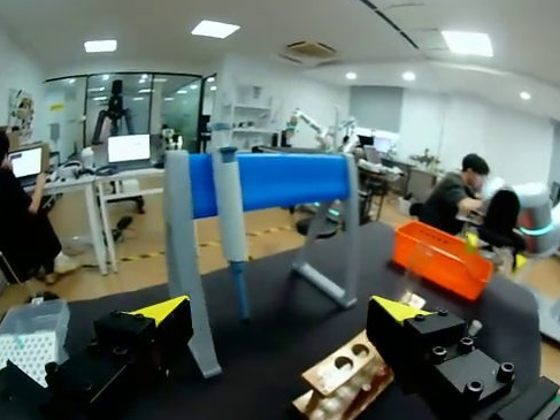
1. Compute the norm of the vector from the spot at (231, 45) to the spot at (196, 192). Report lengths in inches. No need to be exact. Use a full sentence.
The segment joining the spot at (231, 45) and the spot at (196, 192) has a length of 181 in.
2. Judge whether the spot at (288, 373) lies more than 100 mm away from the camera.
Yes
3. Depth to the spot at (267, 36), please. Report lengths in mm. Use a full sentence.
Looking through the camera, the spot at (267, 36) is about 3207 mm away.
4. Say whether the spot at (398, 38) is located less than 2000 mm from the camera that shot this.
No
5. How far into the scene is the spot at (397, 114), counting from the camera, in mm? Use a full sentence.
The z-distance from the camera to the spot at (397, 114) is 5062 mm.
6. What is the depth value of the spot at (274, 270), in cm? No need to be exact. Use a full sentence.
From where the picture was taken, the spot at (274, 270) is about 53 cm away.
